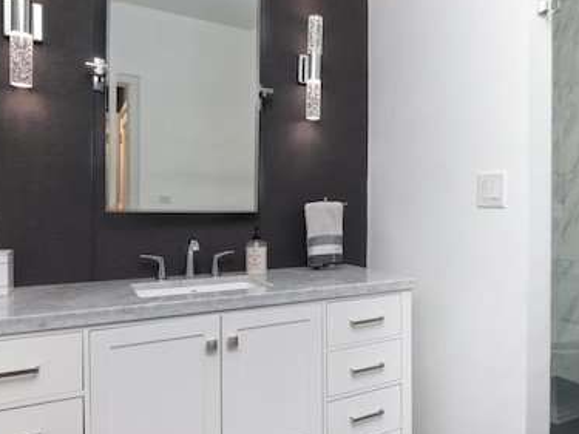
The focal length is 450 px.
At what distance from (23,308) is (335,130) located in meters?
1.51

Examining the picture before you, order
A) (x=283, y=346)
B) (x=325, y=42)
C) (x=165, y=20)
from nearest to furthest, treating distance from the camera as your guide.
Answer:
(x=283, y=346)
(x=165, y=20)
(x=325, y=42)

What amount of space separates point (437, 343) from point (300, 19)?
65.1 inches

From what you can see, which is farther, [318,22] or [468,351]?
[318,22]

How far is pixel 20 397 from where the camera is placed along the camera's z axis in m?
1.31

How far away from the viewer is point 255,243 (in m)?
2.02

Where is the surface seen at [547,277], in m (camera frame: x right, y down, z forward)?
(0.93, 0.22, 1.50)

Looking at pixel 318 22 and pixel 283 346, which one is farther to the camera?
pixel 318 22

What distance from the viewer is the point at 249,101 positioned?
2.04 m

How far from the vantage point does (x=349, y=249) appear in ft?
7.69

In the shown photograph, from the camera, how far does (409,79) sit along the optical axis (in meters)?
2.04

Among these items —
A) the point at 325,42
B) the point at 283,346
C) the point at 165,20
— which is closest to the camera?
the point at 283,346

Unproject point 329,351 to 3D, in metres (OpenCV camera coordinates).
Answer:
(0.16, 0.49, 1.65)

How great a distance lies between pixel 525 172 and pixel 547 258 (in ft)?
1.07

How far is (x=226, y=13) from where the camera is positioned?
2.00 metres

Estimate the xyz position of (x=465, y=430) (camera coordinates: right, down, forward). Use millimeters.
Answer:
(707, 849, 1722)

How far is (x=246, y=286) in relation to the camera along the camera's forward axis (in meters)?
1.73

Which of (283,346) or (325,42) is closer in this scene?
(283,346)

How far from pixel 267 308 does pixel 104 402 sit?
0.54 m

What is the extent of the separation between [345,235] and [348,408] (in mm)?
902

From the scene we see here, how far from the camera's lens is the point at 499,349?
5.16 ft

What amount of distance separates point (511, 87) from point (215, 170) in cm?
123
